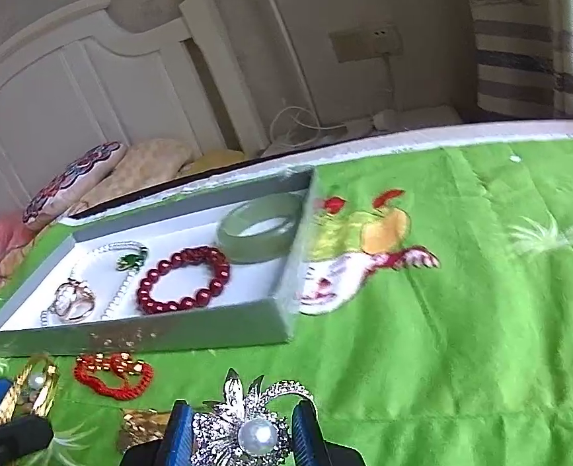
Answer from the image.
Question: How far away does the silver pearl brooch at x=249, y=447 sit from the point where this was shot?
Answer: Approximately 4.1 inches.

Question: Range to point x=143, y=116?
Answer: Approximately 47.5 inches.

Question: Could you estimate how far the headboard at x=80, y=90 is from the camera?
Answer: Approximately 46.8 inches.

